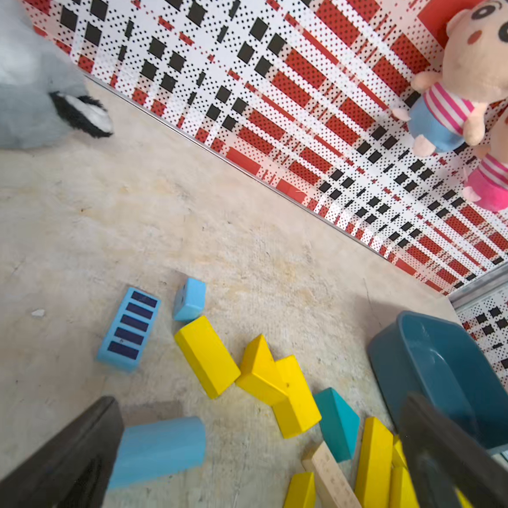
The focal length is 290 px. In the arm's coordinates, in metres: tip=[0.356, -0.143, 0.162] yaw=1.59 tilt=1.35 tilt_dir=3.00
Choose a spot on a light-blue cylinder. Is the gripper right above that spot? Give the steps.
Light-blue cylinder: at (157, 449)
Going straight down, the gripper lands at: (129, 486)
Error right in the picture ≈ 0.009 m
Error up in the picture ≈ 0.018 m
Picture right, in the arm's axes = (cos(yaw), sin(yaw)) = (cos(1.59), sin(1.59)) = (-0.019, 1.000)
Picture up, in the arm's axes = (-sin(yaw), cos(yaw)) = (-1.000, -0.019)
Move = error right × picture right + error up × picture up = 0.009 × (-0.019, 1.000) + 0.018 × (-1.000, -0.019) = (-0.018, 0.009) m
New position = tip + move = (0.356, -0.143) + (-0.018, 0.009) = (0.338, -0.134) m
Length of the move = √((-0.018)² + 0.009²) = 0.02012 m
Lined up (within 0.02 m)? 0.02012 ≥ 0.02, so no
